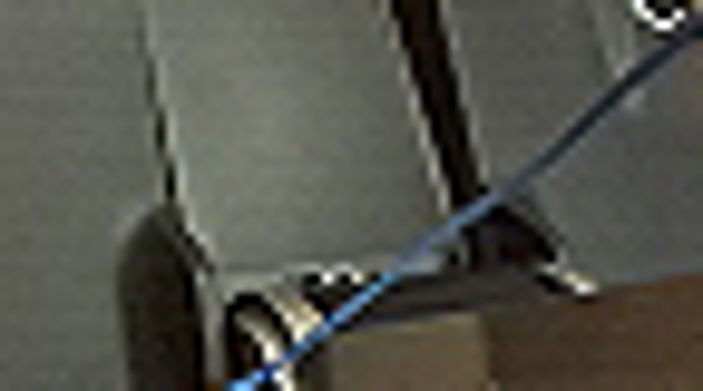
(1) What depth would a depth sensor at the camera report for pixel (112,83)?
Solution: 44 centimetres
(2) For this image, determine the depth of pixel (366,24).
Solution: 58 centimetres
(3) Camera distance of pixel (268,307)?
Solution: 37 centimetres
(4) What's the 3D distance pixel (366,24) to pixel (112,83)?
Solution: 20 centimetres
